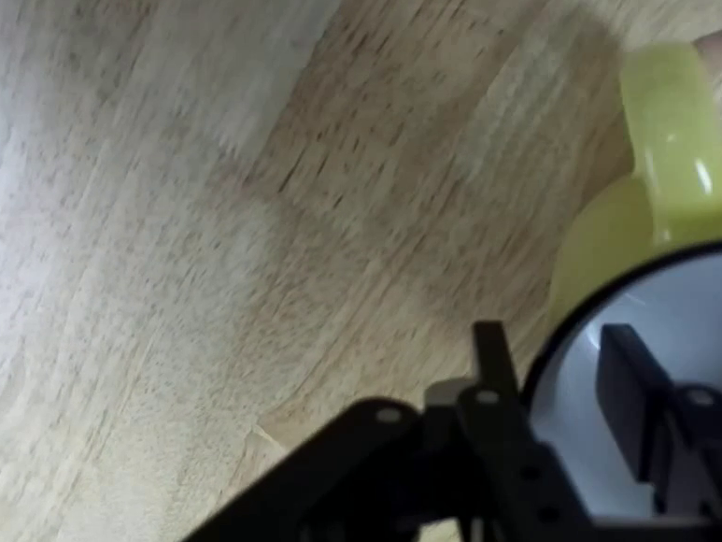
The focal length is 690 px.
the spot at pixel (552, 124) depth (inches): 8.1
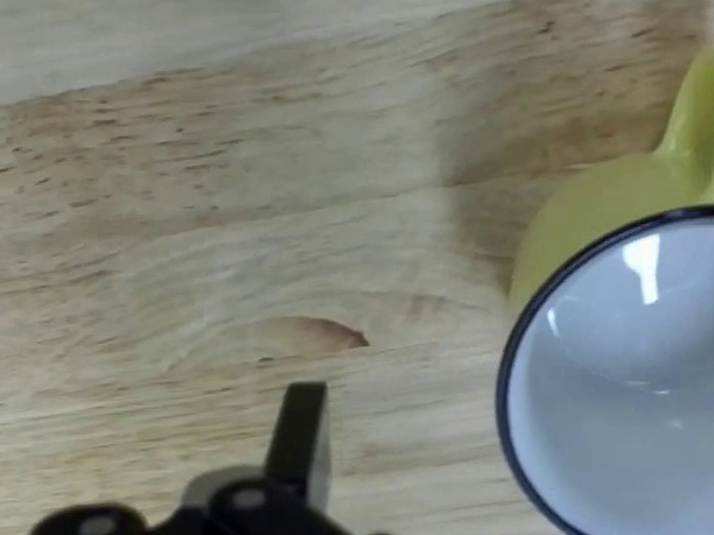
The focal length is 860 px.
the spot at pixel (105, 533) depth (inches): 4.2
